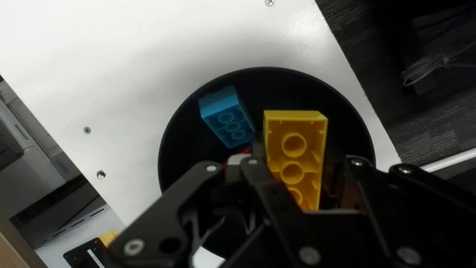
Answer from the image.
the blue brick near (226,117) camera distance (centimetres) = 22.5
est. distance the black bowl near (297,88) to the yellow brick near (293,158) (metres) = 0.077
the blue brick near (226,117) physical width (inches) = 1.3
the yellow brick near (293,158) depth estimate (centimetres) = 15.7
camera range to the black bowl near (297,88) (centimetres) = 21.4
